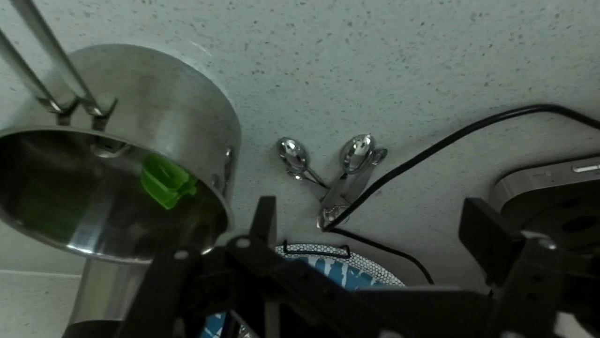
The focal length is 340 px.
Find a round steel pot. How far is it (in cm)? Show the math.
Location: (78, 203)
Endpoints: (107, 260), (129, 45)
Size in pixels = √((129 - 107)² + (260 - 45)²) = 216 px
Real size ≈ 18.2 cm
Distance = focal length × real size / size in pixels = 340 × 18.2 / 216 = 28.6 cm
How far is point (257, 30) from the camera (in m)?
0.25
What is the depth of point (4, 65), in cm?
27.2
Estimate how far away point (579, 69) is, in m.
0.28
